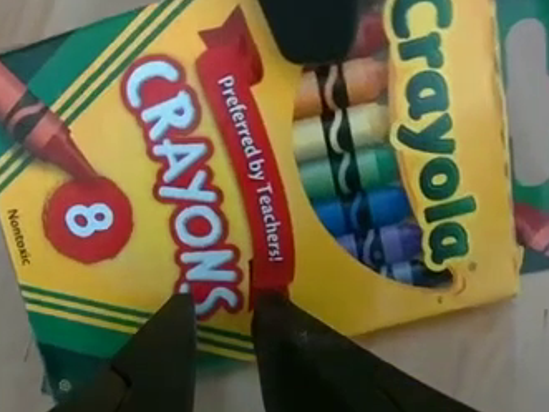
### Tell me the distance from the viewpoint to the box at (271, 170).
10 cm.

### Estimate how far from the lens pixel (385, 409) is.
7 cm.

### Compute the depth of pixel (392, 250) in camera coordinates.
10 cm.

